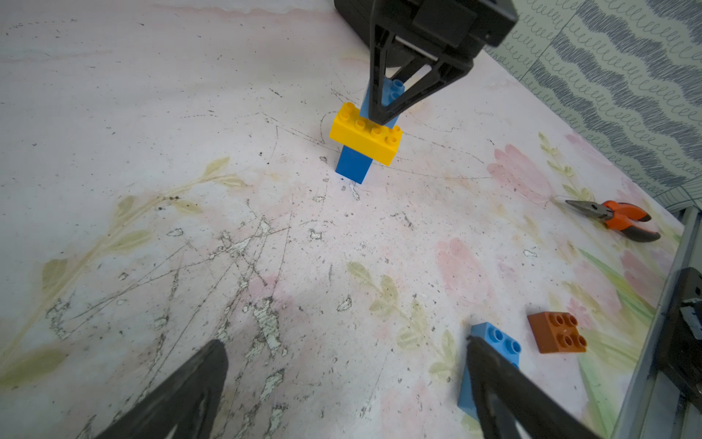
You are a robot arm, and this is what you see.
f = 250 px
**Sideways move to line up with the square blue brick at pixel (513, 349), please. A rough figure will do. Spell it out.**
thirteen centimetres to the right

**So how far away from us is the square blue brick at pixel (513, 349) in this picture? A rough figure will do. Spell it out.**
twenty centimetres

